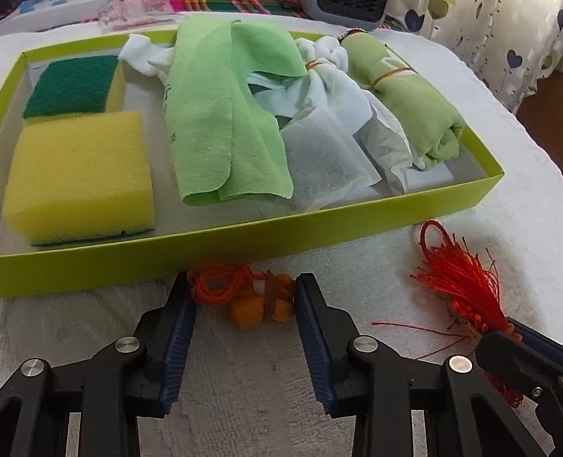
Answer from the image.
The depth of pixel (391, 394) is 65 mm.
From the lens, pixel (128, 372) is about 70 mm away.
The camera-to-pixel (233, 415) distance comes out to 102 mm.
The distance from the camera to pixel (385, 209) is 132 mm.
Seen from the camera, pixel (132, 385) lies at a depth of 66 mm.
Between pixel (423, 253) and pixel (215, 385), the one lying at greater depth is pixel (423, 253).
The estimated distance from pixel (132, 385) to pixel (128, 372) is 5 mm.
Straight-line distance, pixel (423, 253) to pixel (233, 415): 120 mm.
